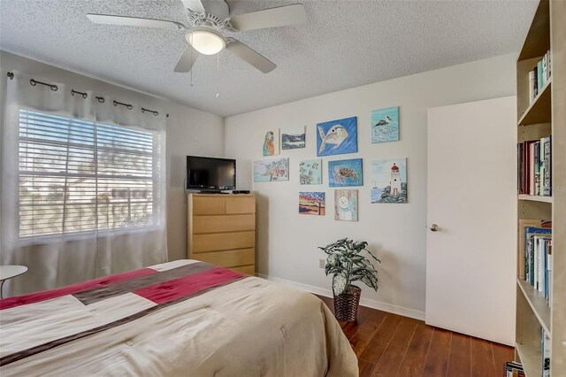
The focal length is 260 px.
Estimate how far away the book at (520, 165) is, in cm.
133.5
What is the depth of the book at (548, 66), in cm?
103.8
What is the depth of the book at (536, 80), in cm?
124.2
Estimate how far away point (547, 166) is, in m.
1.043
